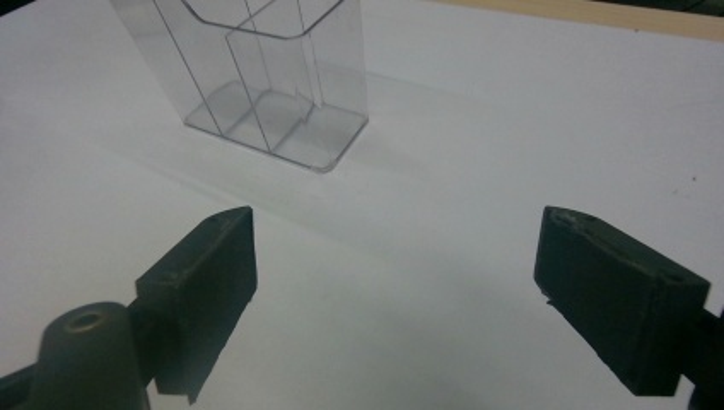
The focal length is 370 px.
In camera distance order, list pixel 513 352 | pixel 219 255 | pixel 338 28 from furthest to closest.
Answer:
pixel 338 28
pixel 513 352
pixel 219 255

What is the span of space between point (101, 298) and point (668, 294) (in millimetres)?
224

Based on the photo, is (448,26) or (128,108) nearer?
(128,108)

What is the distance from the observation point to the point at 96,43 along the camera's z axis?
1.238 ft

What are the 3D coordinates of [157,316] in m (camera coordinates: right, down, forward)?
(-0.035, 0.019, 0.064)

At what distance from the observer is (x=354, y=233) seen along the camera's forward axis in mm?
200

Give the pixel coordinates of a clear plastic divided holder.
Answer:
(256, 69)

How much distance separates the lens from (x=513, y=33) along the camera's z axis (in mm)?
315

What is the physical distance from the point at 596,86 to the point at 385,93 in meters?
0.149

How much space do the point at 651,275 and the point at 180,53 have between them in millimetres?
228

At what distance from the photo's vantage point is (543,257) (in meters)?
0.092

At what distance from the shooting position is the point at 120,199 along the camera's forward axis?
232 millimetres

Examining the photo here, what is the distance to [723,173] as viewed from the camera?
0.202m

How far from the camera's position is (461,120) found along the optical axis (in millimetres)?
250

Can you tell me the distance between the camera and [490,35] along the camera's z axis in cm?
31.7

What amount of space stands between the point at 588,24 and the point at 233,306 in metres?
0.363

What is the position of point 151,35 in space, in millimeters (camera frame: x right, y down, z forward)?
(-118, -95, 206)

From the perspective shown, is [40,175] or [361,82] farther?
[40,175]
